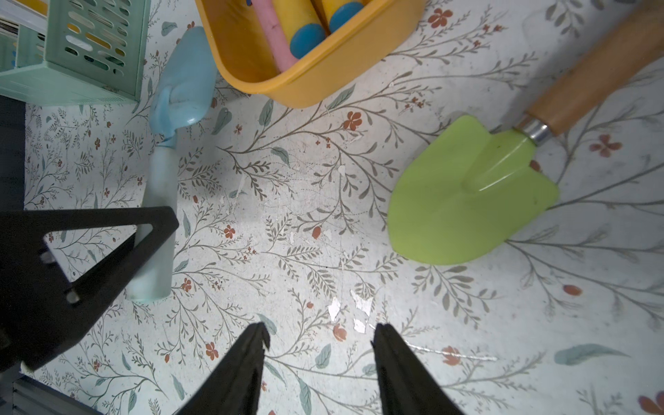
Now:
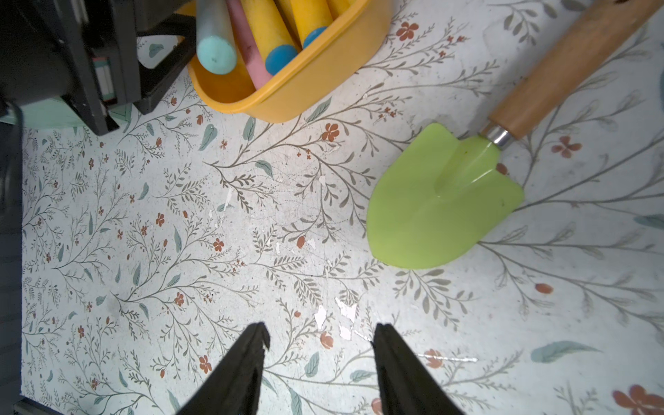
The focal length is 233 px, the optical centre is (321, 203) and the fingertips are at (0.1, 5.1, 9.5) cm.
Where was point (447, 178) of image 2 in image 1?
[476, 173]
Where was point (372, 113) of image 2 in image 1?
[398, 102]
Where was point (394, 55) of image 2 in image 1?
[424, 43]
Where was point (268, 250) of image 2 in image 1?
[281, 240]
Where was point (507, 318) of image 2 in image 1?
[531, 318]
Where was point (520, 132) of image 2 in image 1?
[561, 127]
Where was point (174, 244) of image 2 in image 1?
[183, 229]
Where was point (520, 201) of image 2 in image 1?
[554, 200]
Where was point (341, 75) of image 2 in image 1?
[367, 62]
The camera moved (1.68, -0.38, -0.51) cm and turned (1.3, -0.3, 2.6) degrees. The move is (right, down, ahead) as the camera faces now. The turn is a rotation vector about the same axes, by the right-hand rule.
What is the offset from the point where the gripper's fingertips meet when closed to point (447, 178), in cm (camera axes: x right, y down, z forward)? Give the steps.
Same point in image 1: (476, 173)
Lens distortion: small
Without the rotation = (476, 173) rotated by (-1.3, 0.3, -2.6) degrees = (476, 171)
Parallax in x = 476 - 447 = 29 px
Pixels from centre = 476 - 321 = 155 px
Depth = (focal length · move right - pixels from centre · move ahead) / parallax = (233 · 1.68 - 155 · (-0.51)) / 29 = (391.44 - (-79.05)) / 29 = 470.49 / 29 = 16.2 cm
Right of the camera = (x - centre x) · depth / focal length = (447 - 321) · 16.2 / 233 = 8.8 cm
Down from the camera = (y - centre y) · depth / focal length = (178 - 203) · 16.2 / 233 = -1.7 cm
Offset = (right, down, depth) - fingertips = (8.8, -1.7, 16.2) - (0.1, 5.1, 9.5) = (8.7, -6.8, 6.7) cm
Between the fingers? no
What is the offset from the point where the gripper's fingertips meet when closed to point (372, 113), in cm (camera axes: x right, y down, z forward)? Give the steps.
Same point in image 1: (398, 102)
Lens distortion: small
Without the rotation = (398, 102) rotated by (-1.3, 0.3, -2.6) degrees = (394, 105)
Parallax in x = 394 - 372 = 22 px
Pixels from centre = 394 - 321 = 73 px
Depth = (focal length · move right - pixels from centre · move ahead) / parallax = (233 · 1.68 - 73 · (-0.51)) / 22 = (391.44 - (-37.23)) / 22 = 428.67 / 22 = 19.5 cm
Right of the camera ≈ 4.2 cm
Down from the camera ≈ -7.0 cm
Offset = (right, down, depth) - fingertips = (4.2, -7.0, 19.5) - (0.1, 5.1, 9.5) = (4.1, -12.1, 10.0) cm
Between the fingers? no
